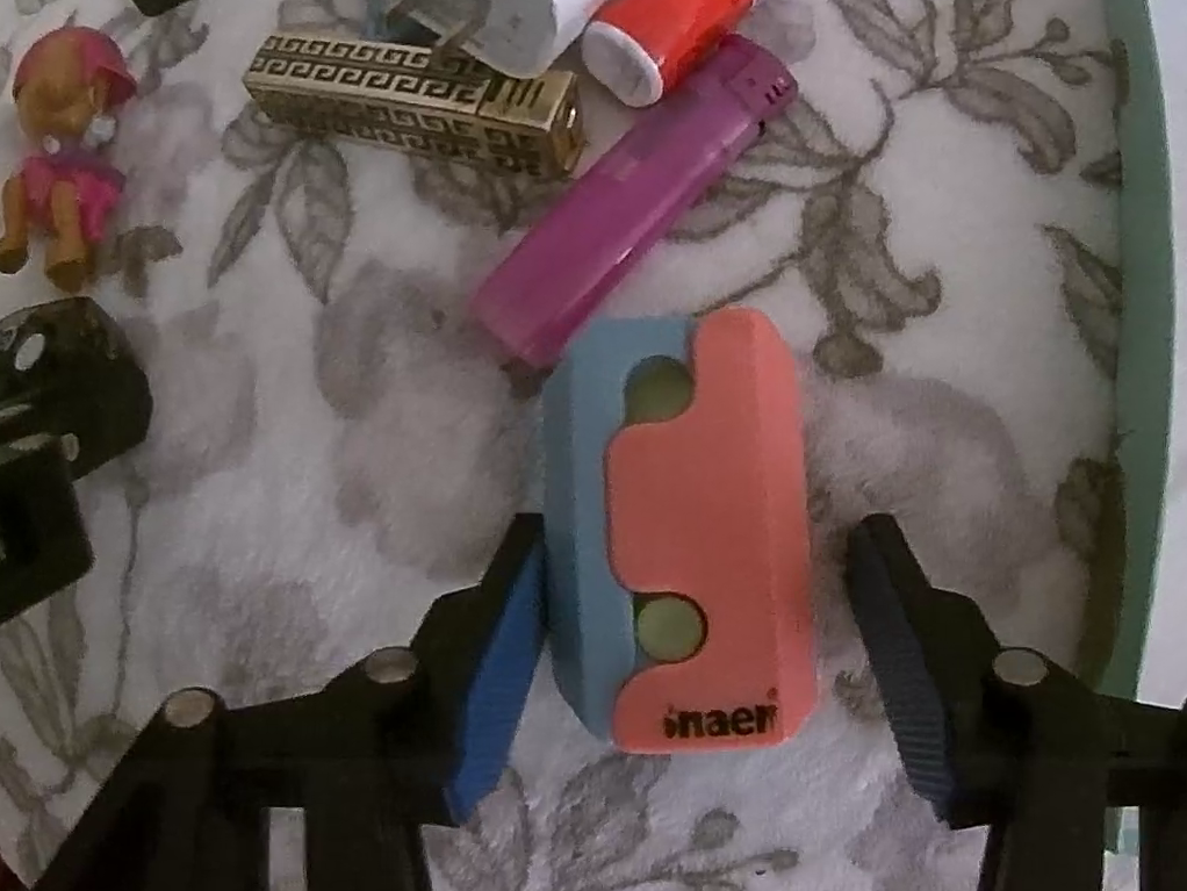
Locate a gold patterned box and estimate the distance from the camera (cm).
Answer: (415, 96), 12.9 cm
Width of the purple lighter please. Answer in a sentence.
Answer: I'd estimate 2.0 cm.
